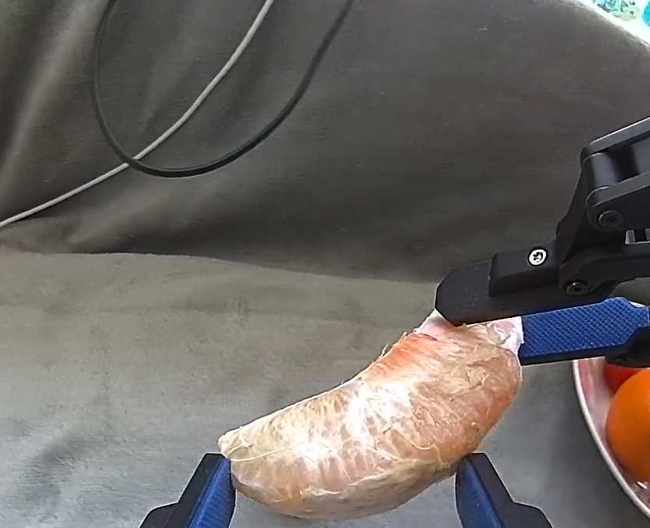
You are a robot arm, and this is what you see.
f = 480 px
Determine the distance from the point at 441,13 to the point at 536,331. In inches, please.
6.5 in.

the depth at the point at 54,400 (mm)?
184 mm.

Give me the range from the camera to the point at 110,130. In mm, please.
243 mm.

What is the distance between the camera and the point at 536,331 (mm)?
146 mm.

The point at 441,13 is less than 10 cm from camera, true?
No.

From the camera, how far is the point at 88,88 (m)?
0.224 m.

